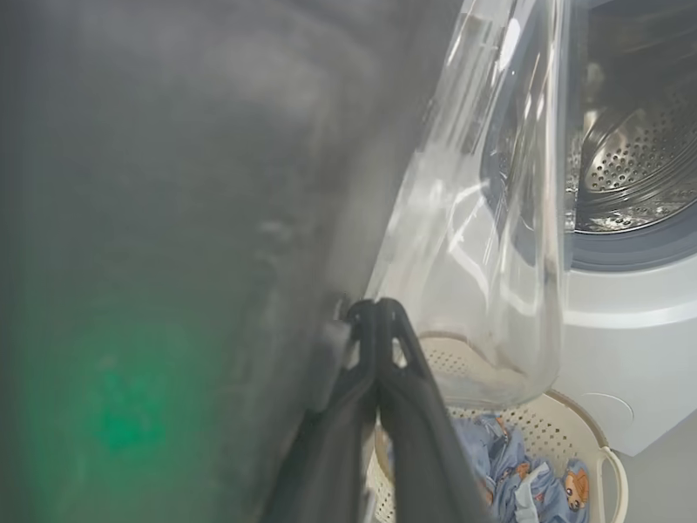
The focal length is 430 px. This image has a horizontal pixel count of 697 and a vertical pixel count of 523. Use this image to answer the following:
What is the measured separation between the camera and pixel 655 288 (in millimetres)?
506

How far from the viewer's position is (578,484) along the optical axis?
1.685 ft

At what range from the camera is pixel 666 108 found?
40.7cm

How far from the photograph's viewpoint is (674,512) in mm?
623

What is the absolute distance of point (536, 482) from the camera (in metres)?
0.51

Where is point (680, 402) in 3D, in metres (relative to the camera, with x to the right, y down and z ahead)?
(0.459, 0.198, 0.573)

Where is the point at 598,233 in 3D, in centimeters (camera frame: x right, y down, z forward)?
(30.8, -3.4, 51.4)

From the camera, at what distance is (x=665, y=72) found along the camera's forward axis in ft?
1.26

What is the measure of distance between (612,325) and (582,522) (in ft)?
0.76

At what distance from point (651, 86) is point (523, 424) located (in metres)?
0.46

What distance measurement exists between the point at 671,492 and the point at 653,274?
15.74 inches

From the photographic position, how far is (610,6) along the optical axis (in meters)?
0.36

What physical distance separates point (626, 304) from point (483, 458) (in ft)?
0.88

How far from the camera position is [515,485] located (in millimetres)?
516

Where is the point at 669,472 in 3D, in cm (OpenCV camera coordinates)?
(51.9, 34.4, 67.4)

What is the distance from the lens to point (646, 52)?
37.7cm

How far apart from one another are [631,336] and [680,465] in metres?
0.34
